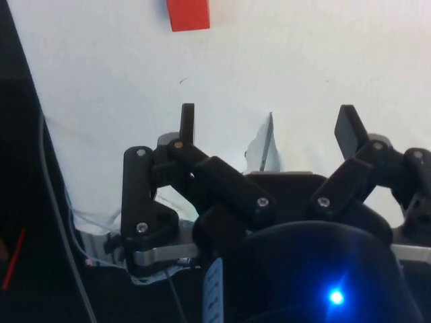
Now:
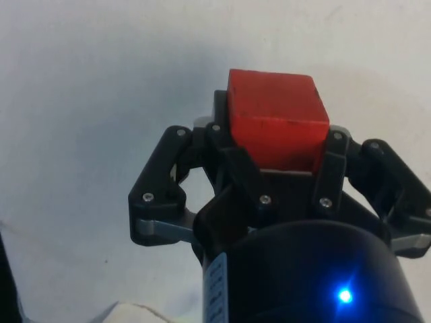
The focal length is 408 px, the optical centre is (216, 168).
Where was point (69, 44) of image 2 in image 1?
[85, 13]
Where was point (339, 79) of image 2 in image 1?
[254, 20]
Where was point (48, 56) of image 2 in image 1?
[73, 22]
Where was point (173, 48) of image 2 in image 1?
[148, 10]
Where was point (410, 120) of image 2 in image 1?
[305, 44]
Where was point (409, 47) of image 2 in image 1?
out of view
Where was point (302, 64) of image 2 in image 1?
[229, 13]
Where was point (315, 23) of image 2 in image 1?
out of view
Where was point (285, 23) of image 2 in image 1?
out of view
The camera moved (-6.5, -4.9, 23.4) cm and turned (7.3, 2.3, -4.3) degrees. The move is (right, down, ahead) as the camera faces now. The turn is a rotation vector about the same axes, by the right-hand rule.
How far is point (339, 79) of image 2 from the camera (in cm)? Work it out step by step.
In image 1: (254, 20)
Lens distortion: small
With the camera's turn undone = (254, 20) rotated by (-7.3, -2.3, 4.3) degrees = (245, 79)
Shift in x = 245 − 339 = -94 px
Pixels from centre = 245 − 216 = 29 px
Depth = (focal length × move right − pixels from centre × move ahead) ÷ shift = (408 × (-6.5) − 29 × 23.4) ÷ (-94) = (-2652 − 678.6) ÷ (-94) = -3330.6 ÷ (-94) = 35.4 cm
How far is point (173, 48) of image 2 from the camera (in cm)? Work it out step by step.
In image 1: (148, 10)
Lens distortion: small
With the camera's turn undone = (148, 10) rotated by (-7.3, -2.3, 4.3) degrees = (144, 61)
Shift in x = 144 − 173 = -29 px
Pixels from centre = 144 − 216 = -72 px
Depth = (focal length × move right − pixels from centre × move ahead) ÷ shift = (408 × (-6.5) − (-72) × 23.4) ÷ (-29) = (-2652 − (-1684.8)) ÷ (-29) = -967.2 ÷ (-29) = 33.4 cm
